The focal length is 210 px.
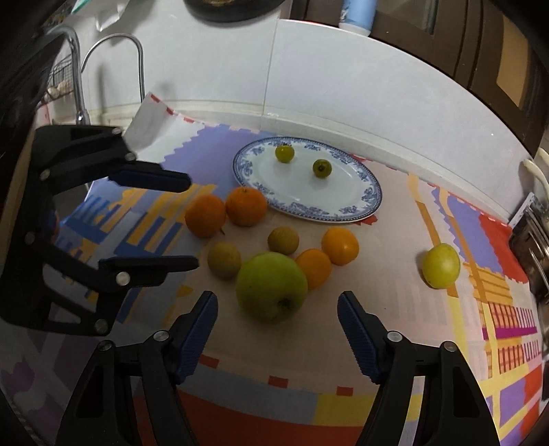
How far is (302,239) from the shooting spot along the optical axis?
212mm

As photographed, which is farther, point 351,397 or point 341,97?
point 341,97

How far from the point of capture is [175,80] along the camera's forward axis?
0.324m

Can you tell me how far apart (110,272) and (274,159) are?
0.911 feet

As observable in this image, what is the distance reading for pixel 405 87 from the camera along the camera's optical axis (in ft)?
0.831

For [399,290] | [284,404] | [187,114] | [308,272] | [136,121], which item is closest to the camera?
[284,404]

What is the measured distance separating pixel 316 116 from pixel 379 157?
0.470 feet

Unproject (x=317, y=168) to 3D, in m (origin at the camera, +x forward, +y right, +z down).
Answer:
(0.284, 0.057, -0.095)

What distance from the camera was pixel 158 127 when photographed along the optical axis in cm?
33.3

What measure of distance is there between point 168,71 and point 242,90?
0.620 ft

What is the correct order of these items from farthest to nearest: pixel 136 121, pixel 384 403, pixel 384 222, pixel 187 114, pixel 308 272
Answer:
1. pixel 187 114
2. pixel 136 121
3. pixel 384 222
4. pixel 308 272
5. pixel 384 403

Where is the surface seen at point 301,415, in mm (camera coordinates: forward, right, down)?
(103, 16, 121)

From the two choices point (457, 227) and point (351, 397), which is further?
point (457, 227)

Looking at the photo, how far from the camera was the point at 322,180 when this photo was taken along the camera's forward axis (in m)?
0.292

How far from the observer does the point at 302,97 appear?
323 mm

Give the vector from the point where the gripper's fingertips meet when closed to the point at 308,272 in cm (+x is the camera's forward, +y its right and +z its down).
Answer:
(3.0, 2.3, -0.8)

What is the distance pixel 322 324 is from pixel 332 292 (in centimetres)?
3.2

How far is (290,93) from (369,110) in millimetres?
148

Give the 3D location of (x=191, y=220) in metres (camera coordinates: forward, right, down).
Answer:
(0.177, -0.076, -0.014)

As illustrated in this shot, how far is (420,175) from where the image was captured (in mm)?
349

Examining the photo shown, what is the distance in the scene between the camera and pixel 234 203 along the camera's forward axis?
0.194 metres

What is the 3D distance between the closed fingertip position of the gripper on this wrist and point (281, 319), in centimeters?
2.1

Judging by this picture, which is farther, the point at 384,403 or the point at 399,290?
the point at 399,290

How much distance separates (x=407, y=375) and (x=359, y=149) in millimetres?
388

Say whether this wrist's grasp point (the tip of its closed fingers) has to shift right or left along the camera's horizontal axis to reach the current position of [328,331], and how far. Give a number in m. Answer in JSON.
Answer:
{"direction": "right", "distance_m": 0.039}

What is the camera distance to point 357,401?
0.365 ft

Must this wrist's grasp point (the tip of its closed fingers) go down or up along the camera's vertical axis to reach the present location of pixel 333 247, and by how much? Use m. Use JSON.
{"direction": "up", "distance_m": 0.026}
